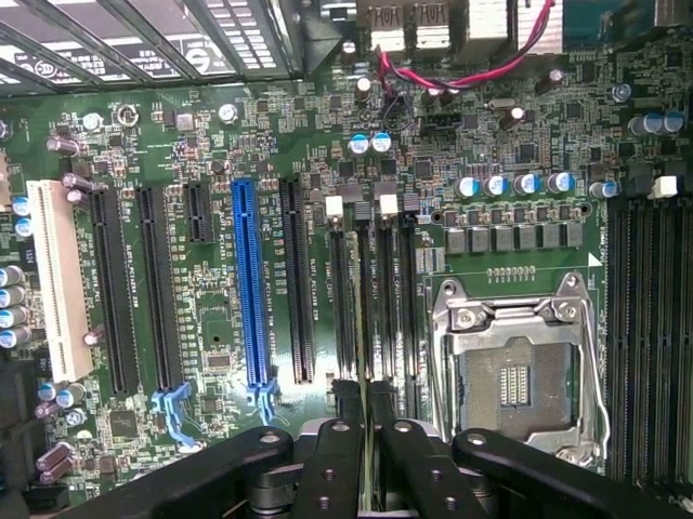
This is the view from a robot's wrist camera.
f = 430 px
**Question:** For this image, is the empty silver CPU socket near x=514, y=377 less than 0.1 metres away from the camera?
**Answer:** nope

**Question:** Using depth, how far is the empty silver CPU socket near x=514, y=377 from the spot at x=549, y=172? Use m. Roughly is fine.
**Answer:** Roughly 0.09 metres.

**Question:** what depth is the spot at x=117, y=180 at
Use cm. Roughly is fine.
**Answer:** Maybe 19 centimetres.

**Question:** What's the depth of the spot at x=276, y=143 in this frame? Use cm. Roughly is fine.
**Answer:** Its depth is about 19 centimetres.

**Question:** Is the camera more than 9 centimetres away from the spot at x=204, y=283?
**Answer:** yep

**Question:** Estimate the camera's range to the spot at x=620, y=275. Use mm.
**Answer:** Estimated at 190 millimetres.

